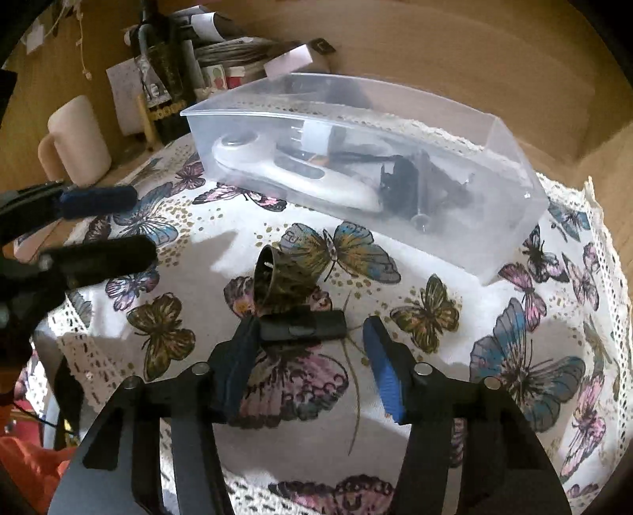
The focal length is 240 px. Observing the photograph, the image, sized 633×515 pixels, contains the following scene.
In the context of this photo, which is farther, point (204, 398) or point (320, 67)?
point (320, 67)

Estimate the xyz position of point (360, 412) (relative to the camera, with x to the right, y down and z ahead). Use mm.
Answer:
(23, 69, 96)

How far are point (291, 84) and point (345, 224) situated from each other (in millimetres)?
212

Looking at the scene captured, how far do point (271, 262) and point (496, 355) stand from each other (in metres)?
0.143

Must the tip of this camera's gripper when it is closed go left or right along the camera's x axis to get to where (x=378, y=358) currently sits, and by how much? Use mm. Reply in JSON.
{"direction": "right", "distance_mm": 27}

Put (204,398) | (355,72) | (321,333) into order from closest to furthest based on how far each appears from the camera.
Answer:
1. (204,398)
2. (321,333)
3. (355,72)

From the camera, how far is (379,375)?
0.088 m

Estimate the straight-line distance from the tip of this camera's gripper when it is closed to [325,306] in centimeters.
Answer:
1.5

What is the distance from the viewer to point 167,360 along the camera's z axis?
0.362 feet

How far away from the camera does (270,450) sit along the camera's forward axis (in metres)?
0.085

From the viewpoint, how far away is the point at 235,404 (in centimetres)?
7.0

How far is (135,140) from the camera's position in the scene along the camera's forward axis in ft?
1.106

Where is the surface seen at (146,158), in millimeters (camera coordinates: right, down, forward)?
(-244, -155, 281)

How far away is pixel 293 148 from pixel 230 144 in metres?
0.057

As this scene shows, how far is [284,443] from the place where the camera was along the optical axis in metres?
0.088

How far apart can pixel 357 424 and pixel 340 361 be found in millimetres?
33

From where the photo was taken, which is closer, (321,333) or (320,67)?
(321,333)

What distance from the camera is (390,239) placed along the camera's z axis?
0.158 m

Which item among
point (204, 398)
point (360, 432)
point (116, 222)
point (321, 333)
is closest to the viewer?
point (204, 398)

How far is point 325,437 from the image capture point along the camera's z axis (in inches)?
3.51

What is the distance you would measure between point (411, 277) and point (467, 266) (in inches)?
1.71

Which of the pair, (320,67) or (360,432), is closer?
(360,432)

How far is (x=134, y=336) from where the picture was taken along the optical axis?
11.7cm

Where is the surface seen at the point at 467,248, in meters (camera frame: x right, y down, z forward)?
(0.097, -0.009, 0.128)

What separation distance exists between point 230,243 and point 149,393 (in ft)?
0.369

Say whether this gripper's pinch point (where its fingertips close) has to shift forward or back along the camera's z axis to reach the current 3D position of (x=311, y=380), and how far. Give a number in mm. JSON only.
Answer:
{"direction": "back", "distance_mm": 23}

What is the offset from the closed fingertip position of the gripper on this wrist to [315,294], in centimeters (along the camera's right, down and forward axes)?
(0.2, -1.9, 0.5)
